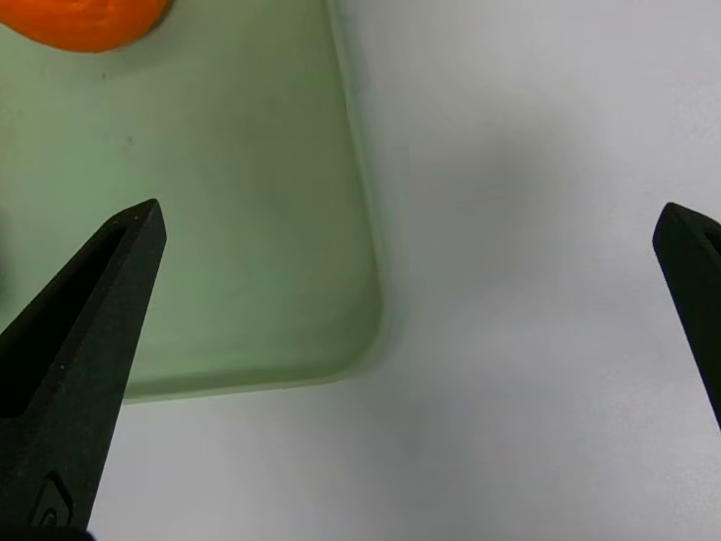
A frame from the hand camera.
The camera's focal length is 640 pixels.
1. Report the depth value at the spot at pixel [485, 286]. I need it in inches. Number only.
9.7
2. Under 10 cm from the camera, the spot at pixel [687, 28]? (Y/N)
N.
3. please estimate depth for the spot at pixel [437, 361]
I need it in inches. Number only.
10.1
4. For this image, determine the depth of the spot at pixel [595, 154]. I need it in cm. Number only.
22.9
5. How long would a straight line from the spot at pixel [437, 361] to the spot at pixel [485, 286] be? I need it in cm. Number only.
3.6
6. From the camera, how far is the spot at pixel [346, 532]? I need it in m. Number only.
0.279
